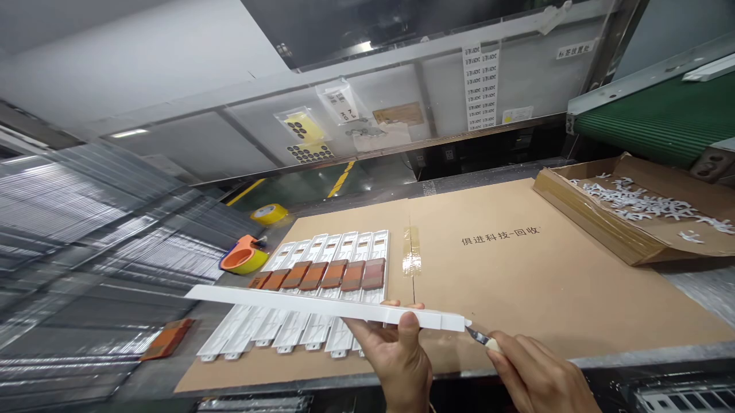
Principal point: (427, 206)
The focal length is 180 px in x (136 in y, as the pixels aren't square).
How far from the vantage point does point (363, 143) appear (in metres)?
0.613

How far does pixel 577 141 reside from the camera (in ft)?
2.040

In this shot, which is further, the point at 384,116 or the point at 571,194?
the point at 384,116

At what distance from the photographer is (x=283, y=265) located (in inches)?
20.73

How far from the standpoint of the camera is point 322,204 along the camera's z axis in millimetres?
788

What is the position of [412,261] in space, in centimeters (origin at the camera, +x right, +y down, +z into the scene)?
(-3.6, 17.8, 44.2)

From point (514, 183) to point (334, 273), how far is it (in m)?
0.633

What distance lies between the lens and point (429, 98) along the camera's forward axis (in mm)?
532

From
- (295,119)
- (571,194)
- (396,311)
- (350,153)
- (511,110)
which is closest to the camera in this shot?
(396,311)

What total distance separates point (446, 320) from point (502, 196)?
473 millimetres

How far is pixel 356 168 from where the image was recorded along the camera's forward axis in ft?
8.117

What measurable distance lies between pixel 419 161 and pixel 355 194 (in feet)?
1.348

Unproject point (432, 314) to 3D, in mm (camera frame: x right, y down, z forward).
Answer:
(7, 165, 208)

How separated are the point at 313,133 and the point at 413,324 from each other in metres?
0.672

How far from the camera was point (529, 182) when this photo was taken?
608mm

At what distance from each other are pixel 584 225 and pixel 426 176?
79.1 cm

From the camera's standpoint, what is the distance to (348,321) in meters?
0.208

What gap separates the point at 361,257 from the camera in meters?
0.483

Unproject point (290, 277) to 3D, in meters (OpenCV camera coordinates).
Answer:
(-0.344, 0.240, 0.460)

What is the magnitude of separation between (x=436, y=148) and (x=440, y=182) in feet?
1.096

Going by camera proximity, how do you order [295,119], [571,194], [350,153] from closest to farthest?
[571,194] → [295,119] → [350,153]

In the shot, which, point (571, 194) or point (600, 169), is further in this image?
point (600, 169)

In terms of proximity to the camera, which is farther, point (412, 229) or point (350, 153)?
point (350, 153)
